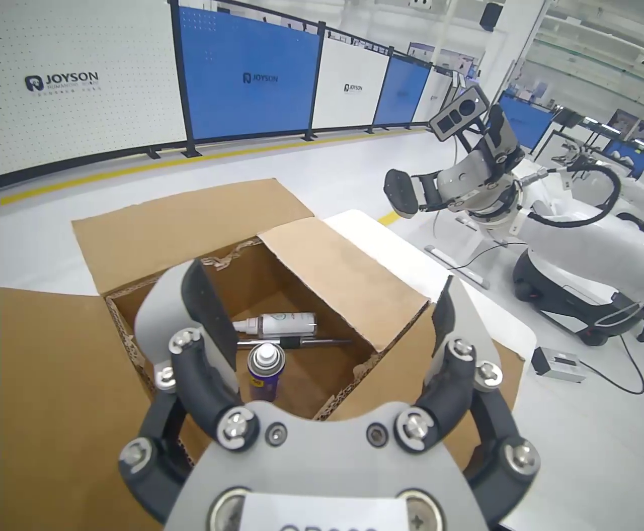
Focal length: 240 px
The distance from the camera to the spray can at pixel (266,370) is 27.3 centimetres.
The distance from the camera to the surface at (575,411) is 105.8 centimetres.
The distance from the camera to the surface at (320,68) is 259.0 centimetres.
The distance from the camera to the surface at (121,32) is 136.5 centimetres.
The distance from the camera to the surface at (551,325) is 142.5 centimetres.
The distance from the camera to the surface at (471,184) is 25.8 centimetres.
